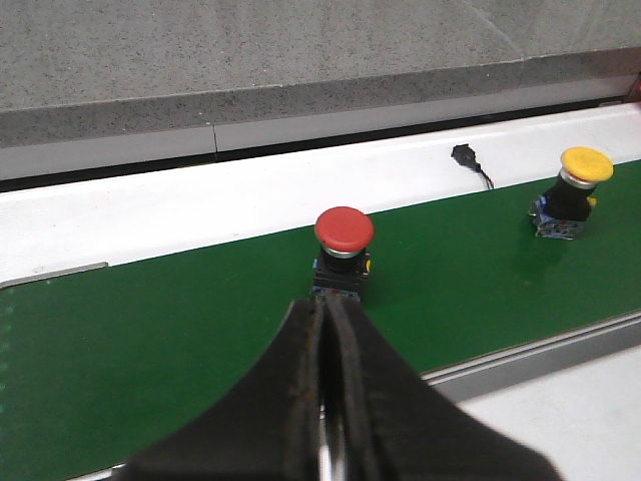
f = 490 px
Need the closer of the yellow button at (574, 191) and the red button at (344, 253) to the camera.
the red button

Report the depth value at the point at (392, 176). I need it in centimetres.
56.8 centimetres

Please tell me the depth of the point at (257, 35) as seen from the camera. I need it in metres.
0.586 metres

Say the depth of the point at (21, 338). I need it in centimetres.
33.1 centimetres

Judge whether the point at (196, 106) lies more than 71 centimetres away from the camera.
no

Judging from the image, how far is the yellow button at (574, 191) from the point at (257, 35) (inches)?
15.5 inches

